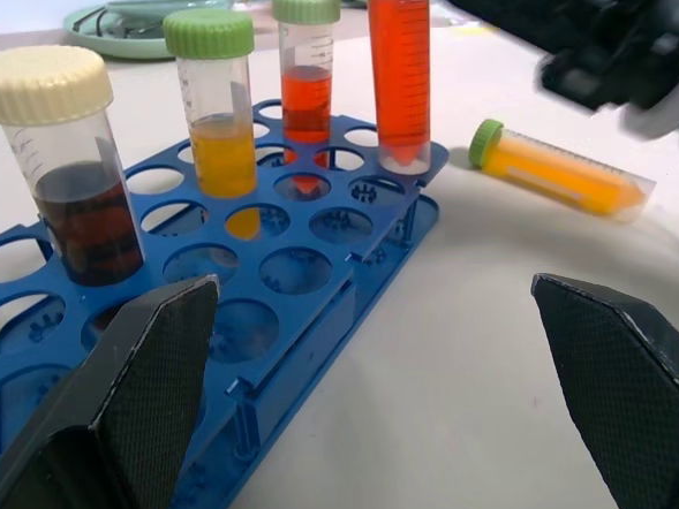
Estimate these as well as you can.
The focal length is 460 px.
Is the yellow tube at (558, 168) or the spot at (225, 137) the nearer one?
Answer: the spot at (225, 137)
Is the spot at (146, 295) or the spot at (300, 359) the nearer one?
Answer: the spot at (146, 295)
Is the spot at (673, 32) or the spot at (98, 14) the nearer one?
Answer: the spot at (673, 32)
